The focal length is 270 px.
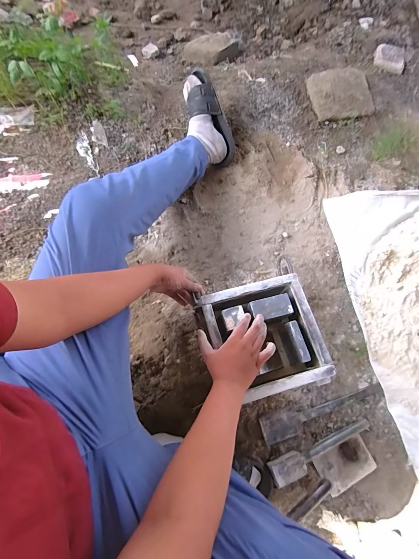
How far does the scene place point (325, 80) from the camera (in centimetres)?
94.2

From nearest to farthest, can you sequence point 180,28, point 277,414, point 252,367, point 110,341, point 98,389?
point 98,389
point 110,341
point 252,367
point 277,414
point 180,28

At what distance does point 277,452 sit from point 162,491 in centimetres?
41.9

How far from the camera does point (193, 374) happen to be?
678 millimetres

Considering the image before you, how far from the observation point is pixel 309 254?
81.3 cm

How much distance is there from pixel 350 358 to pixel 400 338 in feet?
0.46

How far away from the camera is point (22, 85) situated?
87.2 centimetres

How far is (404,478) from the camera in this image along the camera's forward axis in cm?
63.2

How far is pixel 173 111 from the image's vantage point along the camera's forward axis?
0.93 m

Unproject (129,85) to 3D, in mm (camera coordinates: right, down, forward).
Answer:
(-278, -675, 952)

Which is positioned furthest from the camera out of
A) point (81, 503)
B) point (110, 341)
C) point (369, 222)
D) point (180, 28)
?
point (180, 28)

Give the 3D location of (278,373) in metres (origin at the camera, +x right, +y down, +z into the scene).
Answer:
(0.165, 0.224, 0.652)

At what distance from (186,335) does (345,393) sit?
1.396 feet

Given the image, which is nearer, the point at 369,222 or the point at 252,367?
the point at 252,367

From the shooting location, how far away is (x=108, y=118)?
2.937 feet

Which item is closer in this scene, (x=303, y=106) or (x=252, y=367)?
(x=252, y=367)

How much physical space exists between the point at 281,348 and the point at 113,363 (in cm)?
42.0

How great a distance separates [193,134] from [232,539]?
891 mm

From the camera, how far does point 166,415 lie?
0.64 m

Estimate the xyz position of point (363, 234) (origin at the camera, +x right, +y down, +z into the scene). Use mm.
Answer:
(452, -133, 803)

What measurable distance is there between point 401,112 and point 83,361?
124.0 centimetres

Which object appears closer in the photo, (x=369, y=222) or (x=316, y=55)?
(x=369, y=222)

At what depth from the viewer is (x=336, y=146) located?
0.93 m
